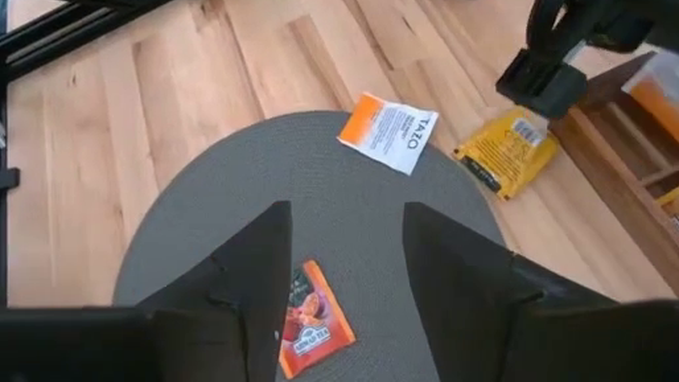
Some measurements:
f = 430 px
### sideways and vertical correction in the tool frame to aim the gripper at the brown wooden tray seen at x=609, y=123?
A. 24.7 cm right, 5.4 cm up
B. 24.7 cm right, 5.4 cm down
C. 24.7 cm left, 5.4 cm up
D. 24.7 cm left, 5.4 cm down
B

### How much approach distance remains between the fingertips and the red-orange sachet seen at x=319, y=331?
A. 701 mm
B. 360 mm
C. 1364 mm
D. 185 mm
D

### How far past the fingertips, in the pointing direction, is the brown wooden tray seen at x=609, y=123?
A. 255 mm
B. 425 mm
A

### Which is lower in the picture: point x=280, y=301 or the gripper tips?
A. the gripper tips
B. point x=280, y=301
B

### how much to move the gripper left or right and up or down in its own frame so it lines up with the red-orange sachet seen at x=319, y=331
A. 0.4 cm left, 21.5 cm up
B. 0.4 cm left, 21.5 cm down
B

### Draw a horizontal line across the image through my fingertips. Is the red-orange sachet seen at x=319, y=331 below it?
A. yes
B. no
A

